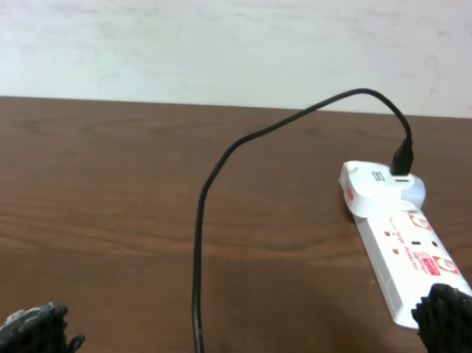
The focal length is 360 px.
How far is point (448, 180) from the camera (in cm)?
43.6
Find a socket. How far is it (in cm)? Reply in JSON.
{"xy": [406, 248], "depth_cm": 29.2}
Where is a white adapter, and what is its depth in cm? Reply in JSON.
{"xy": [379, 181], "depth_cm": 33.4}
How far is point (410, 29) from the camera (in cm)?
51.8
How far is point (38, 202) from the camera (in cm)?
37.8
